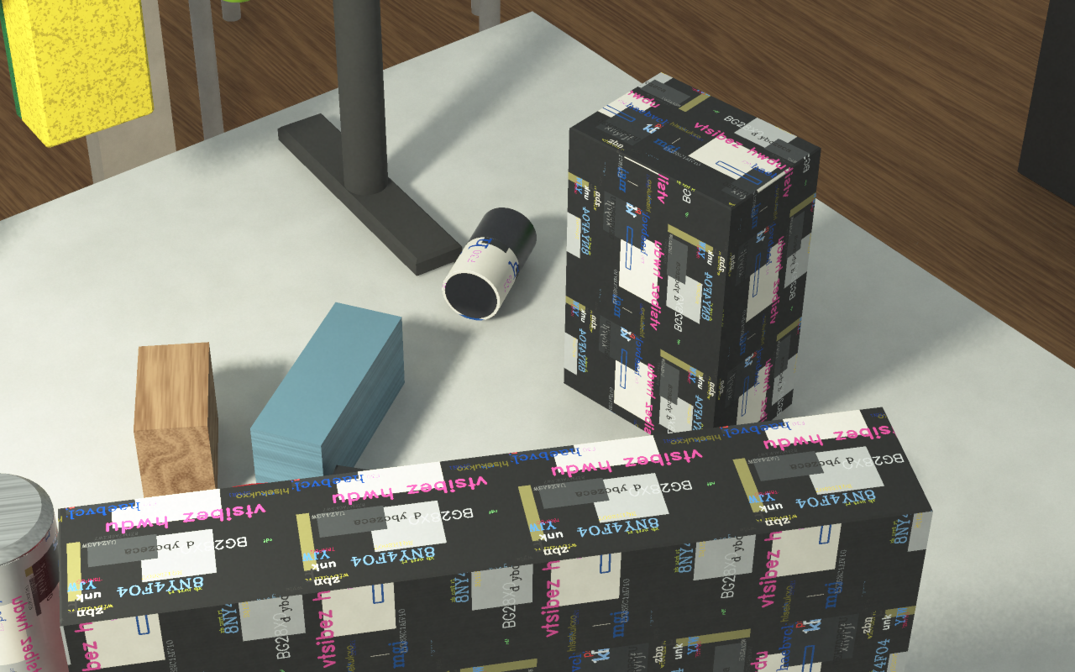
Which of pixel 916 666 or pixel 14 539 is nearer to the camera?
pixel 14 539

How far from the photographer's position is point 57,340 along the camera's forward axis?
1.092 meters

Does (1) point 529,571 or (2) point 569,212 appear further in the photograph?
(2) point 569,212

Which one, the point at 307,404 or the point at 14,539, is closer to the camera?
the point at 14,539

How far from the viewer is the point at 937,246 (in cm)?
270.5

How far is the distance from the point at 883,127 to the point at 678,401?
1988mm

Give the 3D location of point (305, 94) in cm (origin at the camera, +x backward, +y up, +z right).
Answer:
(-297.6, 34.9, -33.6)

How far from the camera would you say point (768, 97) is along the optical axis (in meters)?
2.982

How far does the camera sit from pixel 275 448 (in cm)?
97.6

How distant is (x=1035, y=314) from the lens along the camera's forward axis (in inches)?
102.18

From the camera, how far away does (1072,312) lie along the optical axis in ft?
8.530

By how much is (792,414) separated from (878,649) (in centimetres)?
30.1

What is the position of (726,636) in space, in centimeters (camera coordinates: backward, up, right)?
(-73.9, -10.8, 6.8)

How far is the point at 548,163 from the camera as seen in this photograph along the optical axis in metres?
1.224

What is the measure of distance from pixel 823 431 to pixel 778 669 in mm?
90

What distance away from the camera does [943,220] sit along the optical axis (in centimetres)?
275.0

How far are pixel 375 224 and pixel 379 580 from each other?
1.614ft

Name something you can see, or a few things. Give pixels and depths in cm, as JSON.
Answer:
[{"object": "block", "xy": [331, 396], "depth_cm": 99.1}, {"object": "battery", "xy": [490, 264], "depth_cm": 109.5}]
